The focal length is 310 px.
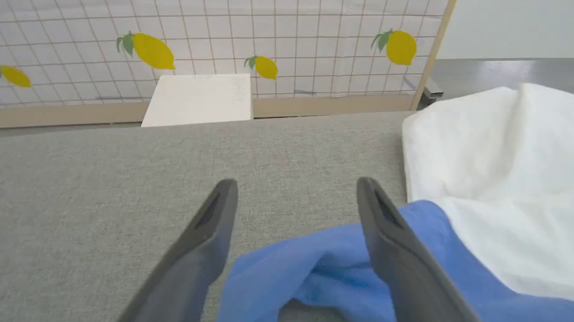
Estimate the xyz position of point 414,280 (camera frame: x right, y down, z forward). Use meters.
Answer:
(0.028, 0.027, 0.068)

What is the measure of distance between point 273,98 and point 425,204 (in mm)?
683

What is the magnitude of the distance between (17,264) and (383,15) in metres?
0.745

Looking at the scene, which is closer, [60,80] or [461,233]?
[461,233]

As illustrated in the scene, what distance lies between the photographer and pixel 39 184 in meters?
0.229

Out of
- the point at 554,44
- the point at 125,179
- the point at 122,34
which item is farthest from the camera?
the point at 554,44

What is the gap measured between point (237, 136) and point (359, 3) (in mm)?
545

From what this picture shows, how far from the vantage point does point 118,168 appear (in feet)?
0.793

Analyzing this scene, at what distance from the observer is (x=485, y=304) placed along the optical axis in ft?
0.491

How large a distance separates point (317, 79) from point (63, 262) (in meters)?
0.702

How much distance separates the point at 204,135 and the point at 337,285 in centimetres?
17.9

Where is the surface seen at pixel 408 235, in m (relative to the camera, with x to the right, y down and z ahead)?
(0.031, 0.019, 0.078)

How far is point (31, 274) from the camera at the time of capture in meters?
0.176

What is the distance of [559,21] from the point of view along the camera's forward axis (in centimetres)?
92.0

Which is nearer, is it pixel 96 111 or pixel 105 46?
pixel 105 46

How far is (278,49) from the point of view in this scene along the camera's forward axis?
28.49 inches

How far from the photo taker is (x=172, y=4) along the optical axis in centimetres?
63.3

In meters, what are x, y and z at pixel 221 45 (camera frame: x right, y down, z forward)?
(-0.150, -0.265, 0.705)

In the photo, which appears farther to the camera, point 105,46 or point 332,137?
point 105,46

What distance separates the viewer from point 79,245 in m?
0.190

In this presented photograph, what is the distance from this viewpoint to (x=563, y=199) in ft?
0.583

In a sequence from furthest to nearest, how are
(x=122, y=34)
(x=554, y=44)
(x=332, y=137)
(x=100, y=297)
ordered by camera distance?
(x=554, y=44), (x=122, y=34), (x=332, y=137), (x=100, y=297)

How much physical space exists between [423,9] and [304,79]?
0.309 metres
